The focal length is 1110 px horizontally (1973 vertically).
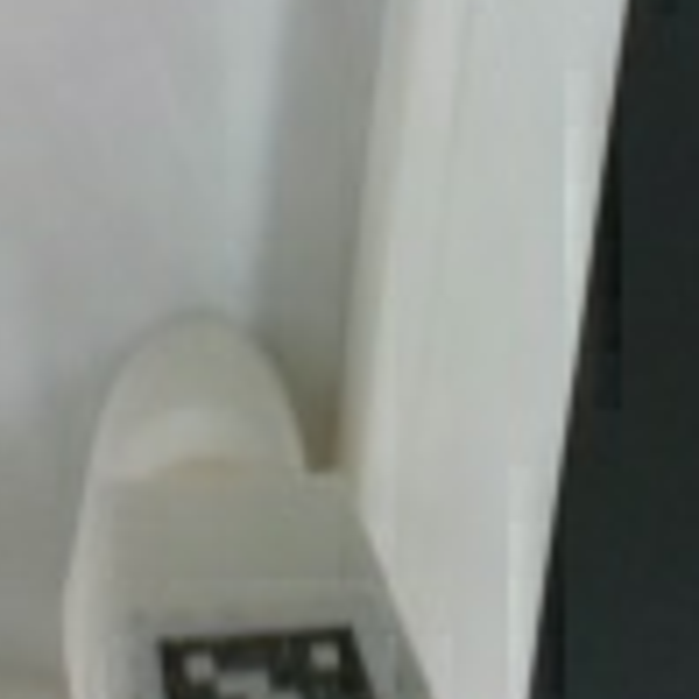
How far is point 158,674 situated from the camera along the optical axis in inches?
4.24

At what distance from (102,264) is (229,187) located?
0.063 ft

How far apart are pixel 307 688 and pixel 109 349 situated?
0.221 ft

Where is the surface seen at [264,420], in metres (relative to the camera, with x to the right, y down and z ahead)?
(-0.011, 0.005, 0.151)

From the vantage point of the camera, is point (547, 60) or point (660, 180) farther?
point (660, 180)

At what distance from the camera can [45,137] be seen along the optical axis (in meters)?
0.160

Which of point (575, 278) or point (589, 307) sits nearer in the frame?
point (575, 278)

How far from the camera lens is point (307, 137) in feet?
0.535

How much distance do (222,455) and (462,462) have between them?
0.104ft

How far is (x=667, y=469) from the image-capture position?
182 millimetres

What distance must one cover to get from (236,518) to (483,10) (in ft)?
0.154

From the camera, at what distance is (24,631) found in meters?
0.171

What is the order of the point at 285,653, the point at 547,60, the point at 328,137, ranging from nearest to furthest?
the point at 285,653, the point at 547,60, the point at 328,137

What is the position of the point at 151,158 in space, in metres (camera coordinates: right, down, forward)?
(-0.028, -0.016, 0.162)

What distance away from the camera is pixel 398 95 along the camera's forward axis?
0.465ft

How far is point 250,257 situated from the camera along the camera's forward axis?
0.165 metres

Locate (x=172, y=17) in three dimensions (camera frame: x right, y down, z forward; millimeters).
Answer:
(-25, -27, 159)

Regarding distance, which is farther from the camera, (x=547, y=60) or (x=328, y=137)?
(x=328, y=137)

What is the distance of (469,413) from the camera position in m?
0.147

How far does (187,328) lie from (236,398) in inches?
0.67

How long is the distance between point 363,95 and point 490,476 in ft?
0.123

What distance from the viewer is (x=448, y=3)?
5.40 inches

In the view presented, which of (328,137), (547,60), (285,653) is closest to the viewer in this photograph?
(285,653)
